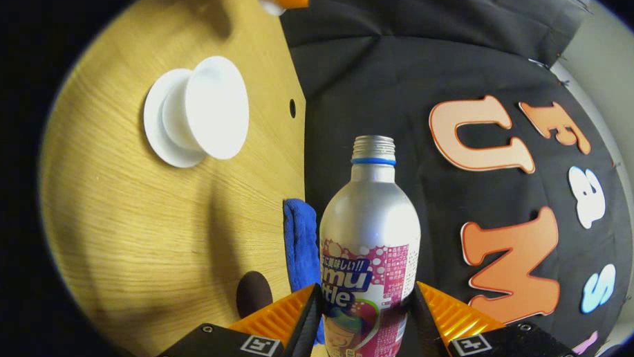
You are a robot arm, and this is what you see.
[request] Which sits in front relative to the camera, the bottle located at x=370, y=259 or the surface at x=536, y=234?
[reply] bottle located at x=370, y=259
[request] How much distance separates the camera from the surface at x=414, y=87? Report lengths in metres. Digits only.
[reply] 0.53
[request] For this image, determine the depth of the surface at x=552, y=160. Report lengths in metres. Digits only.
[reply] 0.37
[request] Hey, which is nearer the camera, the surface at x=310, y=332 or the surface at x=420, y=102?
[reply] surface at x=310, y=332
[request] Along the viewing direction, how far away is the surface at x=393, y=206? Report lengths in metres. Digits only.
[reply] 0.10
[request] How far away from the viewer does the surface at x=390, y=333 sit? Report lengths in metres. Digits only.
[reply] 0.10
